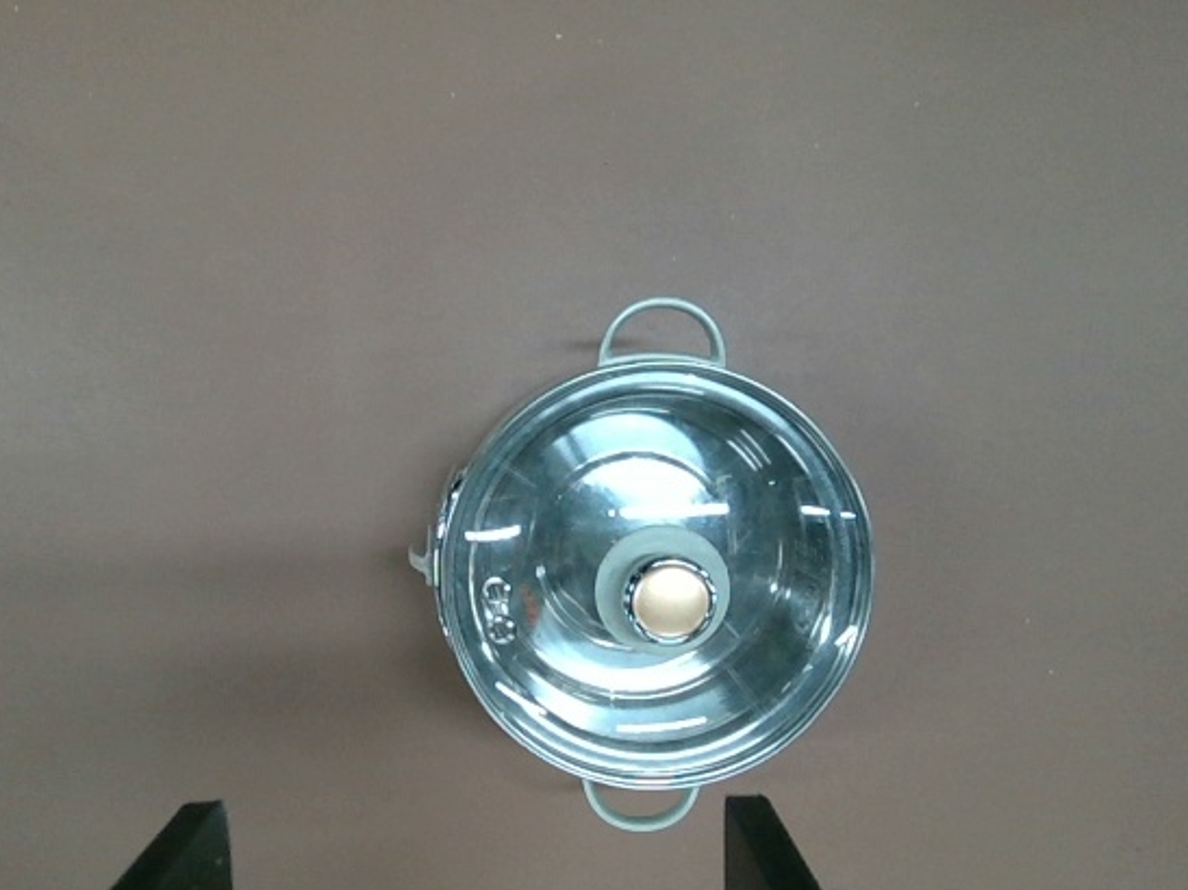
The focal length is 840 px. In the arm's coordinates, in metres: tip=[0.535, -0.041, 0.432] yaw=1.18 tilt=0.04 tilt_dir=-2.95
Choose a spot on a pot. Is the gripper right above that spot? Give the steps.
Pot: pixel (646, 563)
Spot straight below the gripper: (524, 549)
Offset right in the image: about 0.064 m
Offset up in the image: about 0.010 m
Image right, in the arm's axes = (cos(yaw), sin(yaw)) = (cos(1.18), sin(1.18)) = (0.381, 0.925)
Image up, in the arm's axes = (-sin(yaw), cos(yaw)) = (-0.925, 0.381)
Move = offset right * image right + offset up * image up = 0.064 * (0.381, 0.925) + 0.010 * (-0.925, 0.381) = (0.015, 0.063) m
Goal = tip + move = (0.535, -0.041) + (0.015, 0.063) = (0.550, 0.022) m
Length of the move = sqrt(0.015^2 + 0.063^2) = 0.065 m
Lined up (within 0.02 m)? 0.065 >= 0.02, so no
